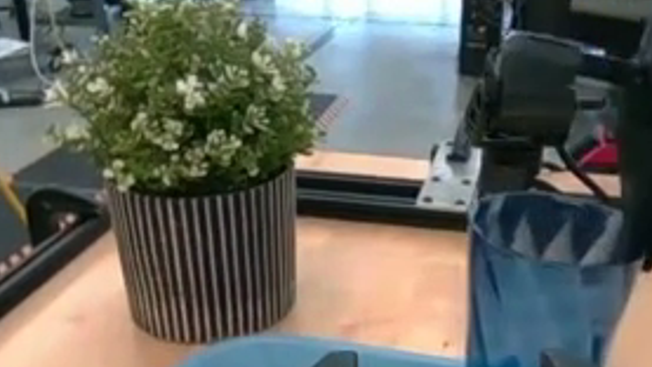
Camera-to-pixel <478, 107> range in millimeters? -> 697 millimeters.
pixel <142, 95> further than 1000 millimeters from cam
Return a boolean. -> False
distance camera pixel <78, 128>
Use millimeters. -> 536 millimeters.
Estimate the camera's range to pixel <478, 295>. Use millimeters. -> 399 millimeters.
